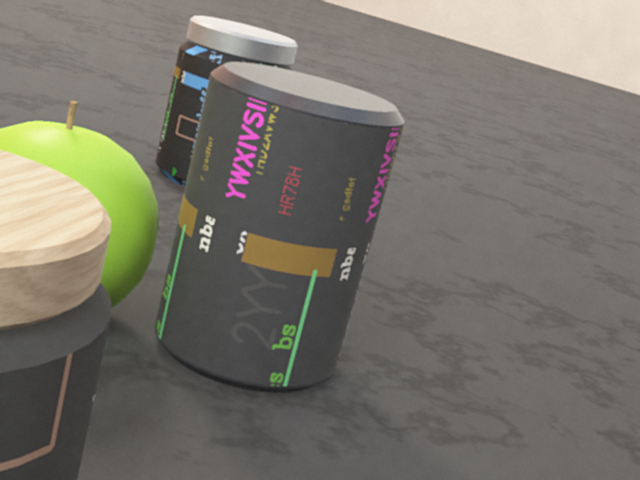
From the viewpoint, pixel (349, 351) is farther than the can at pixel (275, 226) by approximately 8.3 centimeters.
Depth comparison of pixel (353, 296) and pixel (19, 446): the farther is pixel (353, 296).
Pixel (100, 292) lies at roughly 20.6 centimeters from the camera.
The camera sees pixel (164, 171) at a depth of 61.8 centimeters.
